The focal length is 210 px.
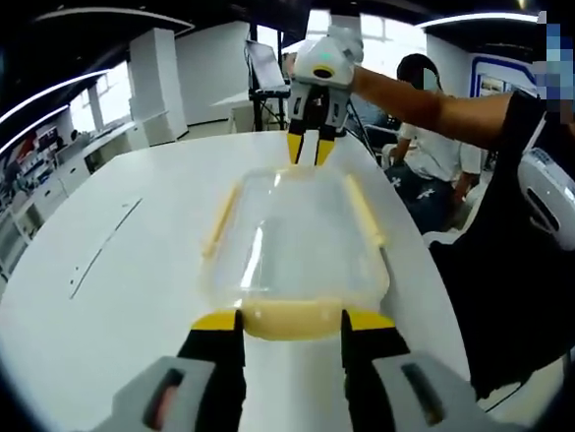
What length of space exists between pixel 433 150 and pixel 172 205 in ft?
3.79

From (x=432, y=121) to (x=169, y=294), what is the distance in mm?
542

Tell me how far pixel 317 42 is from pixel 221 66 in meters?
4.91

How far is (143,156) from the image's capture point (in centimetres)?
67.8

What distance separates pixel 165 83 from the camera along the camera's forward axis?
9.364 feet

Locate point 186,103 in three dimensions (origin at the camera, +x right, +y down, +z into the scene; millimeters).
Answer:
(-2480, -2725, 4079)

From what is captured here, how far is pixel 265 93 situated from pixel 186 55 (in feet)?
15.71

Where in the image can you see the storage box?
[292, 245]

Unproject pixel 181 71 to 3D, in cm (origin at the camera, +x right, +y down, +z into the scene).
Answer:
(-254.8, -343.7, 355.9)

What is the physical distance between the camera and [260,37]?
3253 millimetres

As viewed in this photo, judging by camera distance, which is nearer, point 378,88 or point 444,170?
point 378,88

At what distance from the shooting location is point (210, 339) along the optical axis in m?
0.08

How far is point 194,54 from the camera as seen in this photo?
10.979 ft

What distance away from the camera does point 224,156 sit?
54.9cm

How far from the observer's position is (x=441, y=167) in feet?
2.74

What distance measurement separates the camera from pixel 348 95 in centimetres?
24.7

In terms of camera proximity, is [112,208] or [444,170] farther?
[444,170]

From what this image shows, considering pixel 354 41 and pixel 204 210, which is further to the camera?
pixel 204 210
